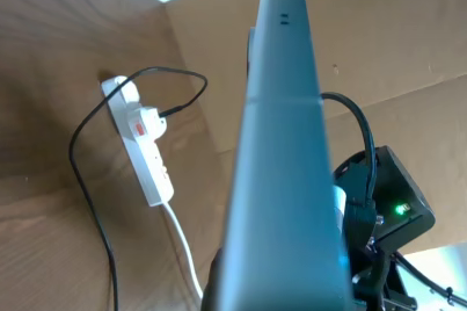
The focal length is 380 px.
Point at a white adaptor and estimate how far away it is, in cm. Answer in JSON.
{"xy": [141, 125], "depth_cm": 56.1}
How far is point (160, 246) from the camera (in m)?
0.601
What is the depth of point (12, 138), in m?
0.379
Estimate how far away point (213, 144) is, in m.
1.027
